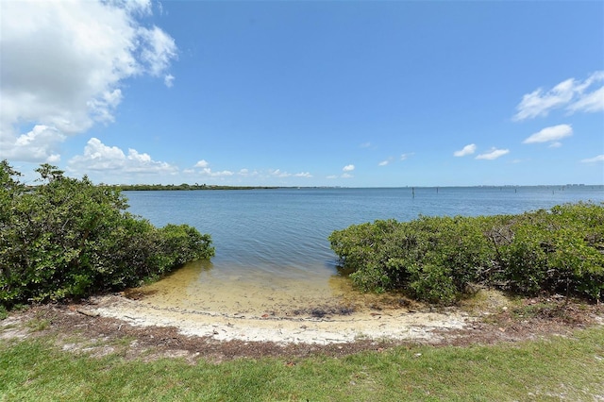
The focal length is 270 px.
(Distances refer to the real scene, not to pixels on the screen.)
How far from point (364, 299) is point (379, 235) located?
328 cm

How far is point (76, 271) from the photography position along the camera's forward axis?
8.25m

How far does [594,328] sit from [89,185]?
1467 centimetres

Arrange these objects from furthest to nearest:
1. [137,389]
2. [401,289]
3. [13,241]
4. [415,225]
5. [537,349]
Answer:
[415,225]
[401,289]
[13,241]
[537,349]
[137,389]

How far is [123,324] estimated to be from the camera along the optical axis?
6.64 meters

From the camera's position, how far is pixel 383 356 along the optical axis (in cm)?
496

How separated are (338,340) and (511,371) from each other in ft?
9.90

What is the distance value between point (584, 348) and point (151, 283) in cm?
1287

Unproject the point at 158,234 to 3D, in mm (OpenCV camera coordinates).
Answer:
(-6316, 1470, 11805)

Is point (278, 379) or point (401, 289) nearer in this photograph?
point (278, 379)

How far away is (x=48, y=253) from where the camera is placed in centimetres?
739

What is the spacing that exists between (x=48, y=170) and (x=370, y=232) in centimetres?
1248

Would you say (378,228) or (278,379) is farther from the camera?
(378,228)

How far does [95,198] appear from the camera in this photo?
9180 mm

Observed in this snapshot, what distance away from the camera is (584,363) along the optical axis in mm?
4527

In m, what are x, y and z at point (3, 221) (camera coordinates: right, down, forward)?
(-7.62, 0.52, 6.86)

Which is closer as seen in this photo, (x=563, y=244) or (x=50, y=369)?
(x=50, y=369)

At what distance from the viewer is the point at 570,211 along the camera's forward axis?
32.7ft

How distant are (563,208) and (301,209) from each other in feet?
127

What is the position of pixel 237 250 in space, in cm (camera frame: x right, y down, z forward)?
(-418, 320, 1738)

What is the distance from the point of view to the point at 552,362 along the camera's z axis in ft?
15.0

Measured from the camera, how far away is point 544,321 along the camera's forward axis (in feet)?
20.5

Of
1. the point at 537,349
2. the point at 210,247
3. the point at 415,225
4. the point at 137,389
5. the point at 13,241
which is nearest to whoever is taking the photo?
the point at 137,389
